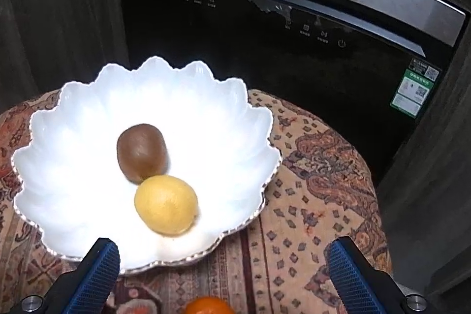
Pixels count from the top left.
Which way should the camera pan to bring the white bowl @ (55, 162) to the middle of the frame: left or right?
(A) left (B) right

(A)

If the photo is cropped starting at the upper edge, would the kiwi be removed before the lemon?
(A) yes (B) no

(A)

